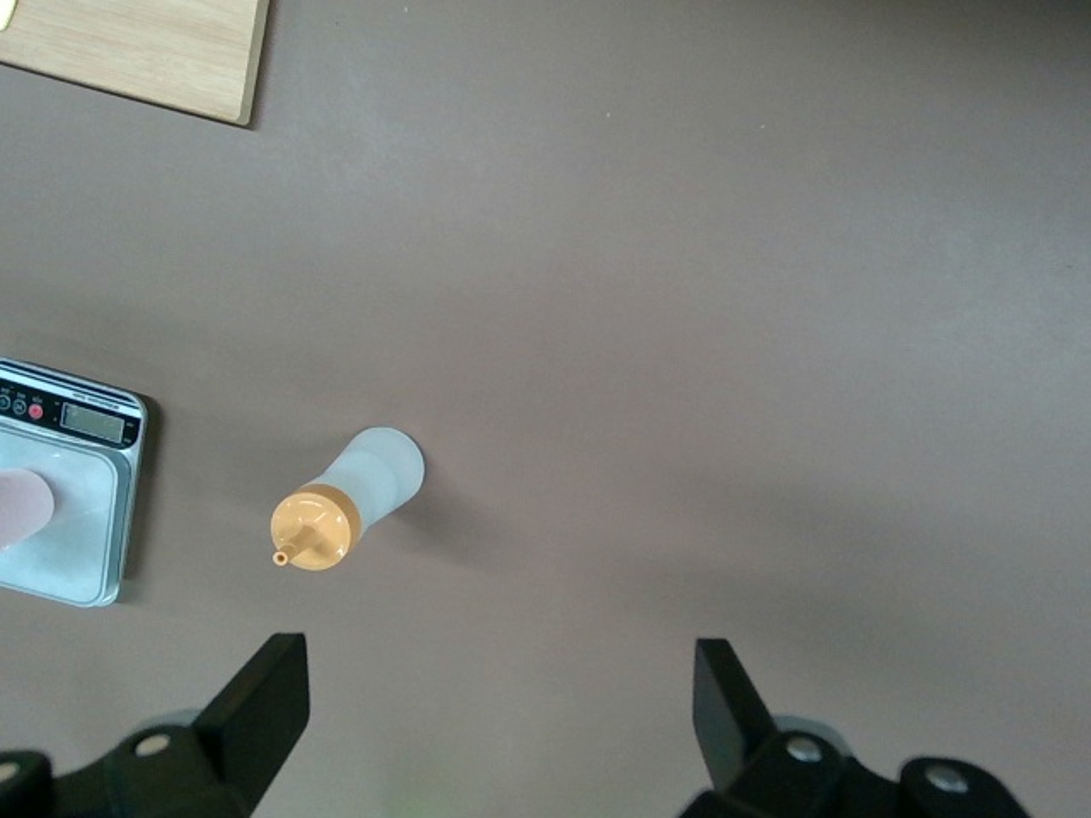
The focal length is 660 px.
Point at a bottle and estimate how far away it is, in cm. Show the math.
Position in the image: (377, 476)
Endpoints: (320, 476), (367, 528)
Size in pixels = sqrt((367 - 320)^2 + (528 - 476)^2) = 70 px
Physical size ≈ 4.8 cm
Distance = focal length * physical size / size in pixels = 660 * 4.8 / 70 = 45.3 cm
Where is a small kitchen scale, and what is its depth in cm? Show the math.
Position in the image: (74, 430)
Endpoints: (73, 377), (73, 604)
Size in pixels = 604 - 377 = 227 px
Physical size ≈ 20.0 cm
Distance = focal length * physical size / size in pixels = 660 * 20.0 / 227 = 58.1 cm
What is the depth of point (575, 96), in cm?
50.8
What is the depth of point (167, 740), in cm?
10.8
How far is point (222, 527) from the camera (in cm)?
59.6
